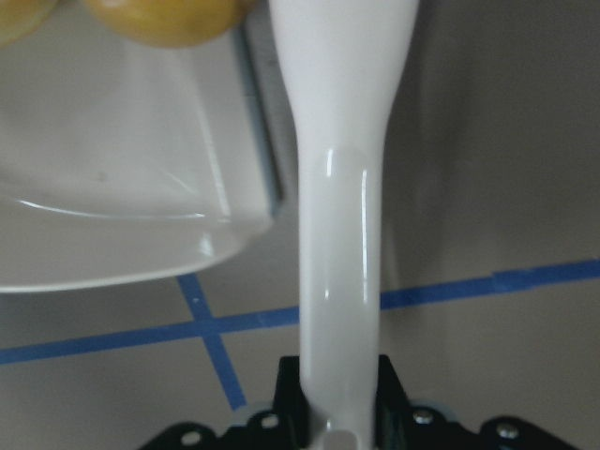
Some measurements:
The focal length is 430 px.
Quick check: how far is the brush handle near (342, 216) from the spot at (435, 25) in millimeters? 81
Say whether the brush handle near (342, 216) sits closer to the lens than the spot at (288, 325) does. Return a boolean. True
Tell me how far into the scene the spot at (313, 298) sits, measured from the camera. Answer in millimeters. 125
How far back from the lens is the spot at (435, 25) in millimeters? 151
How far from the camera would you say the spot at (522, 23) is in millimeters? 147
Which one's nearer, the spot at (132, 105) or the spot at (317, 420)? spot at (317, 420)
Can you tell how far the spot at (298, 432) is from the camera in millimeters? 125
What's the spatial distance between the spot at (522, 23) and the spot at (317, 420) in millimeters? 146
